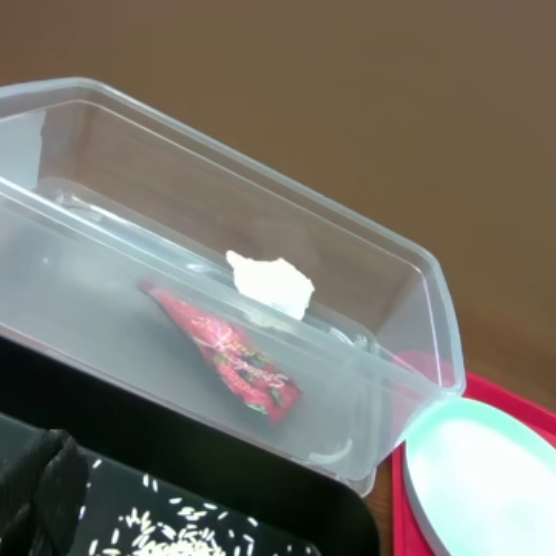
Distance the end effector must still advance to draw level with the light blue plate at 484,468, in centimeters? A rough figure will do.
21 cm.

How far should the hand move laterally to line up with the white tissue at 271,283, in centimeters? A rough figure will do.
Left 4 cm.

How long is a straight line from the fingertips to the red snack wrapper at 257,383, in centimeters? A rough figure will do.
19 cm.

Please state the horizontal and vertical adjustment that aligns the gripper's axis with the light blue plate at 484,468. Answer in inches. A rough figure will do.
Right 5 in, down 9 in.

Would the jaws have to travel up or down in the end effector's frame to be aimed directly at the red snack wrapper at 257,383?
Down.

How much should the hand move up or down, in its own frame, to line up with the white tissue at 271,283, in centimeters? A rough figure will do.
Down 10 cm.

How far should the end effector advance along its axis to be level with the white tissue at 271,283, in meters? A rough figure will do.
0.27 m.

